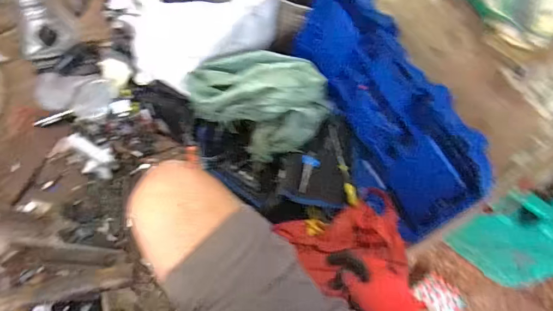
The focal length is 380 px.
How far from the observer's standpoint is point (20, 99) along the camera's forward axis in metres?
1.08

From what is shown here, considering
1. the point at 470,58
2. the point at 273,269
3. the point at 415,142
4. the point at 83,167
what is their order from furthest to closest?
the point at 83,167
the point at 415,142
the point at 470,58
the point at 273,269

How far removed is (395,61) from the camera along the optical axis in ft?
2.13

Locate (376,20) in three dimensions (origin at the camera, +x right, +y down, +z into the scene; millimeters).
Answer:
(173, -234, 666)

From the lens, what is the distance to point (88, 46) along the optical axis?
3.723 ft

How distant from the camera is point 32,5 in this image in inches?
40.28

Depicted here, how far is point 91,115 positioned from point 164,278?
0.77 meters

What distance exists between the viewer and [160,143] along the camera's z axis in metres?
1.02

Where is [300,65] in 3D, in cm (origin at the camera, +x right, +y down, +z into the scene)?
(4.5, -16.6, 71.0)

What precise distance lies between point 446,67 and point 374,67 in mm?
123

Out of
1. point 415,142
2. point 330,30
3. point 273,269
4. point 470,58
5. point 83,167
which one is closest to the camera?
point 273,269

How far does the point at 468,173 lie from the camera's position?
56.8 cm

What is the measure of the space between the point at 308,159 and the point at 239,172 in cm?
16.2

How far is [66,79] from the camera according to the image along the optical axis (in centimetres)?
112.1

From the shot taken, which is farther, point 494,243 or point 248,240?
point 494,243

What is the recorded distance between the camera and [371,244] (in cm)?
68.0

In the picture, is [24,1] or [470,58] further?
[24,1]

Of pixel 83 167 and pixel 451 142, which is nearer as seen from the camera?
pixel 451 142

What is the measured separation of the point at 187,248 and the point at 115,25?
0.97 meters

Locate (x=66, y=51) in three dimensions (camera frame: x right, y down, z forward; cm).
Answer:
(-61.1, -30.2, 111.7)

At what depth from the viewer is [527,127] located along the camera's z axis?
0.52 metres

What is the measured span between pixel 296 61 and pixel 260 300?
0.45 metres

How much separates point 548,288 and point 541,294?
0.02 metres
